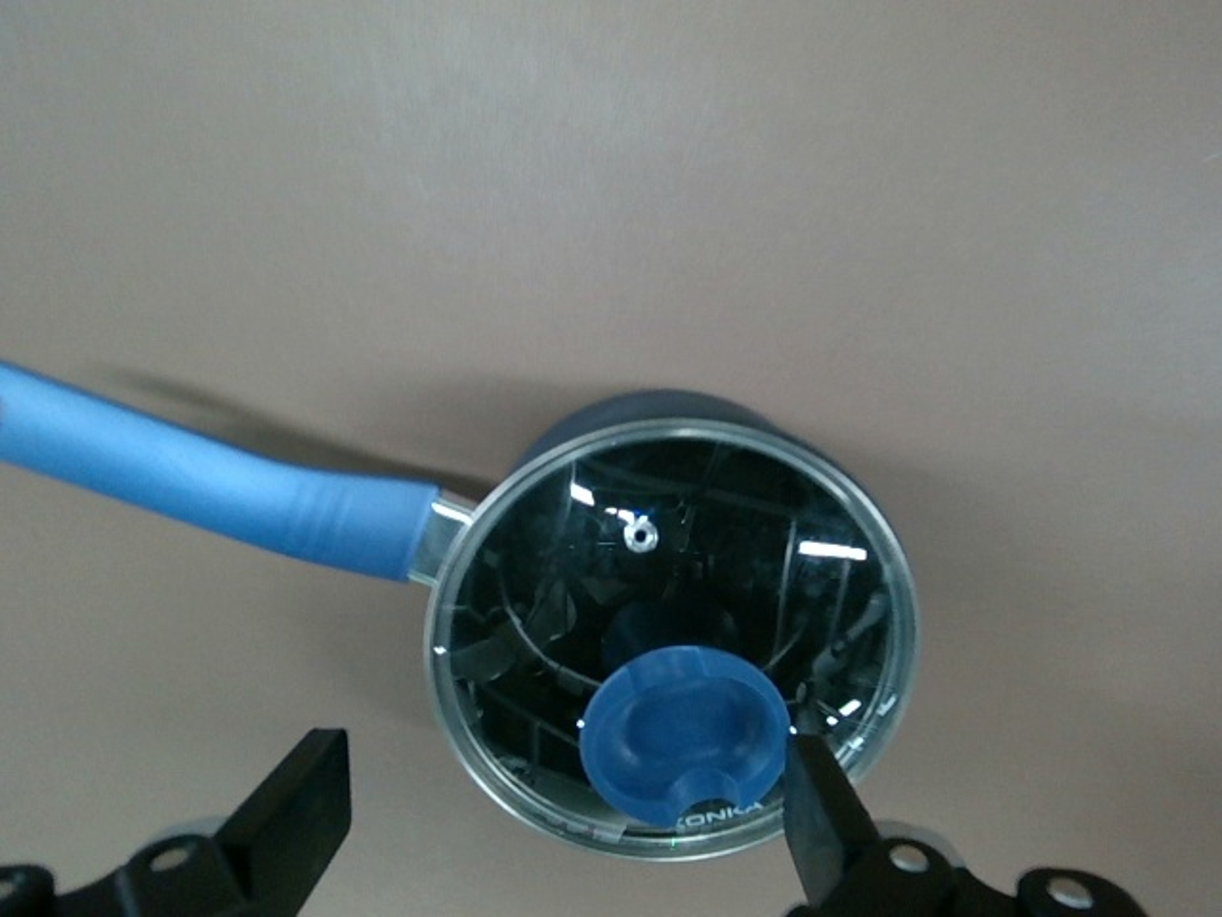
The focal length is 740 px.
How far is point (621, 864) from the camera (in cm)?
38.9
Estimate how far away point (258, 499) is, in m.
0.241
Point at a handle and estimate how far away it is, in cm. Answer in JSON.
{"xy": [358, 524], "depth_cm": 25.3}
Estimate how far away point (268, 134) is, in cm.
28.9
